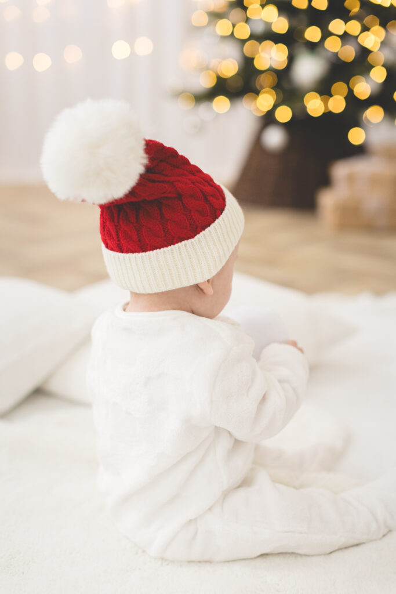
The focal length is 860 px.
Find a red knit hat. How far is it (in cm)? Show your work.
Position in the image: (141, 199)
Edge pixels: (57, 117), (215, 272)
Span in the image = sqrt((215 - 57)**2 + (272 - 117)**2) = 221 px
True span ~ 25.3 cm
Depth = focal length * true span / span in the image = 860 * 25.3 / 221 = 98.5 cm
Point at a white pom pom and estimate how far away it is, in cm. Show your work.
Position in the image: (94, 151)
Edge pixels: (55, 194), (131, 111)
Span in the image = sqrt((131 - 55)**2 + (194 - 111)**2) = 113 px
True span ~ 12.4 cm
Depth = focal length * true span / span in the image = 860 * 12.4 / 113 = 94.4 cm
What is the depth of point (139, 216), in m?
0.980
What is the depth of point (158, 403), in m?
1.018
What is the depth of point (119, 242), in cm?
99.8
